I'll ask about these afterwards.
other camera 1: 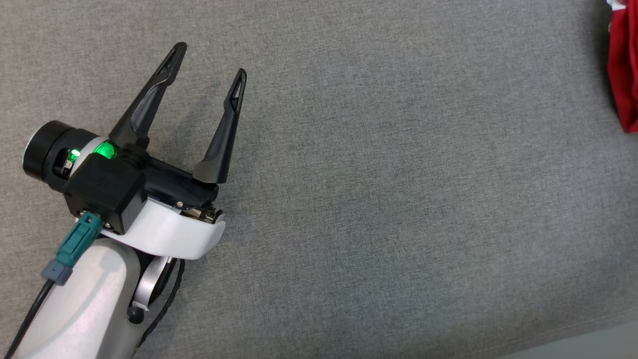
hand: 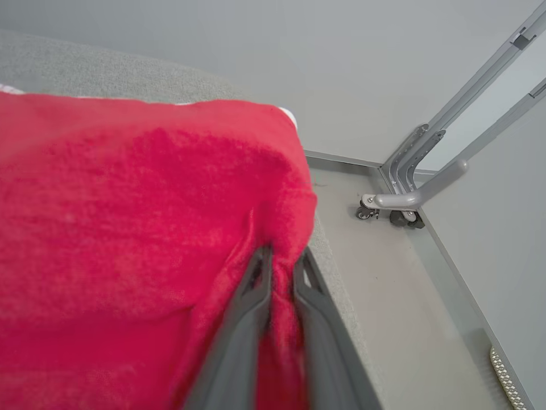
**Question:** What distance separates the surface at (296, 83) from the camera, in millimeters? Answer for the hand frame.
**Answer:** Estimated at 570 millimeters.

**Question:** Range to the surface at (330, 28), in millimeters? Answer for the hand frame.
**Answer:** Looks like 499 millimeters.

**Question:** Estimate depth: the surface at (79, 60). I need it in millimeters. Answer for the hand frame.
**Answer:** About 245 millimeters.

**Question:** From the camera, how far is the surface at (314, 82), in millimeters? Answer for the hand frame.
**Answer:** About 571 millimeters from the camera.

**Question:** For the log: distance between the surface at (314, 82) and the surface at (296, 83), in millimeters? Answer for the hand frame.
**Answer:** Around 36 millimeters.

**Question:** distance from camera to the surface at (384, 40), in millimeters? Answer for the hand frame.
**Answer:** The depth is 517 millimeters.

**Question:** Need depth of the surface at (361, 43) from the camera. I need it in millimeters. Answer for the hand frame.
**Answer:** Approximately 520 millimeters.

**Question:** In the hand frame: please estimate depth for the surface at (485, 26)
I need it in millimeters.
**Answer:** 500 millimeters, roughly.

